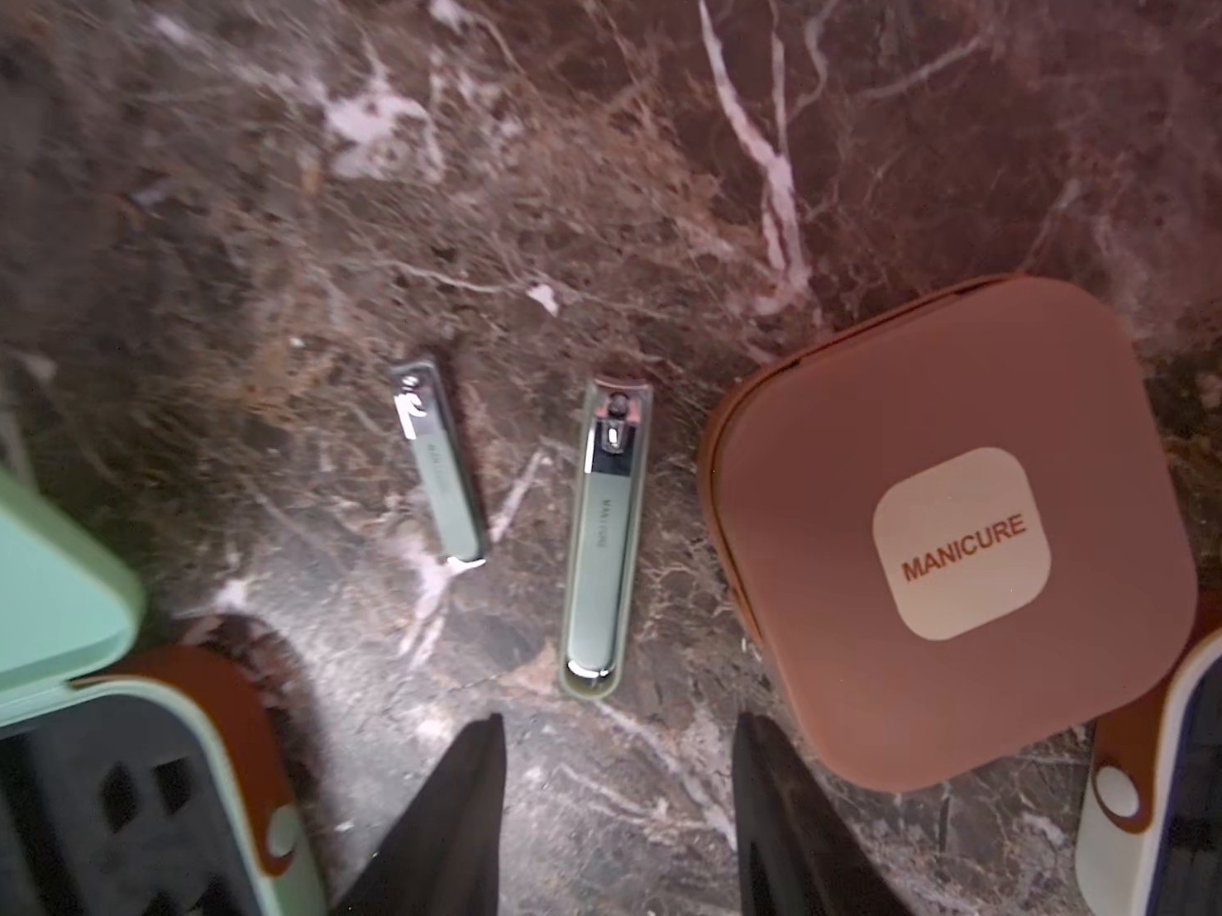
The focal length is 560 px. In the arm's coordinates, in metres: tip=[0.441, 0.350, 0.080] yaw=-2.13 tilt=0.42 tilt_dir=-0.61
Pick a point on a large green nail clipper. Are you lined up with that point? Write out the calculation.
Large green nail clipper: pixel (603, 535)
Where the gripper would land: (609, 617)
Error right in the picture ≈ -0.002 m
Error up in the picture ≈ 0.022 m
Picture right, in the arm's axes = (cos(yaw), sin(yaw)) = (cos(-2.13), sin(-2.13)) = (-0.531, -0.848)
Picture up, in the arm's axes = (-sin(yaw), cos(yaw)) = (0.848, -0.531)
Move = error right · picture right + error up · picture up = -0.002 · (-0.531, -0.848) + 0.022 · (0.848, -0.531) = (0.020, -0.010) m
Target = tip + move = (0.441, 0.350) + (0.020, -0.010) = (0.461, 0.340) m
Length of the move = √(0.020² + (-0.010)²) = 0.022 m
Lined up (within 0.02 m)? 0.022 ≥ 0.02, so no
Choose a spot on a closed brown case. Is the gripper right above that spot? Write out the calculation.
Closed brown case: pixel (950, 543)
Where the gripper would land: (609, 617)
Error right in the picture ≈ 0.083 m
Error up in the picture ≈ 0.025 m
Picture right, in the arm's axes = (cos(yaw), sin(yaw)) = (cos(-2.13), sin(-2.13)) = (-0.531, -0.848)
Picture up, in the arm's axes = (-sin(yaw), cos(yaw)) = (0.848, -0.531)
Move = error right · picture right + error up · picture up = 0.083 · (-0.531, -0.848) + 0.025 · (0.848, -0.531) = (-0.023, -0.084) m
Target = tip + move = (0.441, 0.350) + (-0.023, -0.084) = (0.418, 0.266) m
Length of the move = √((-0.023)² + (-0.084)²) = 0.087 m
Lined up (within 0.02 m)? 0.087 ≥ 0.02, so no
